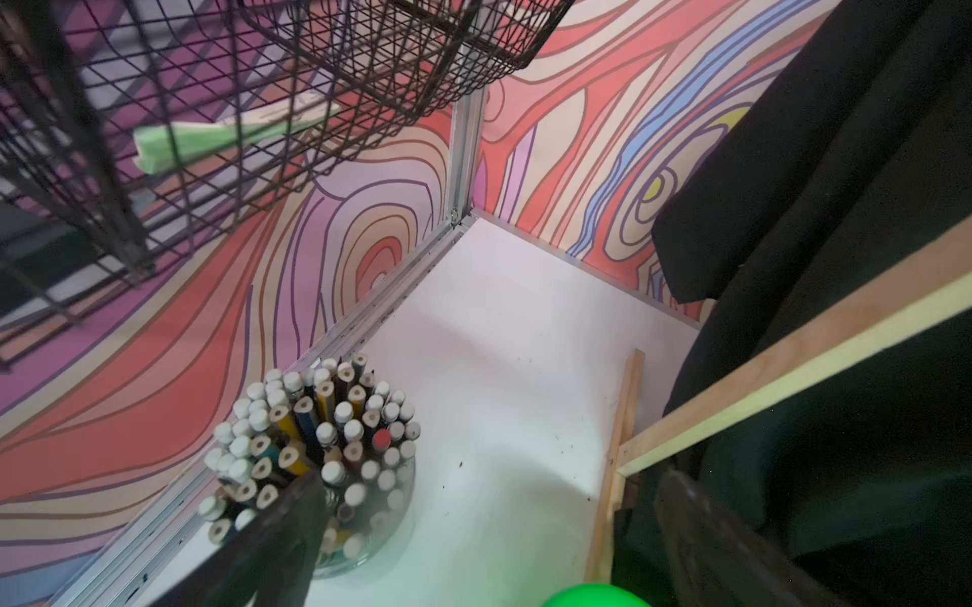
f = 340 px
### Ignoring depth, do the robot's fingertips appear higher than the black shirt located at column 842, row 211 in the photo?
no

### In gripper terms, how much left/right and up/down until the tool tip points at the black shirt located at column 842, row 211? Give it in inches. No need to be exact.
right by 8, then up by 2

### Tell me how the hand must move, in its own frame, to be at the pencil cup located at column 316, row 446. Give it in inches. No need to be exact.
left by 3, then down by 1, then forward by 1

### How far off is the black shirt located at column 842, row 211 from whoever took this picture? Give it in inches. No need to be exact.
8

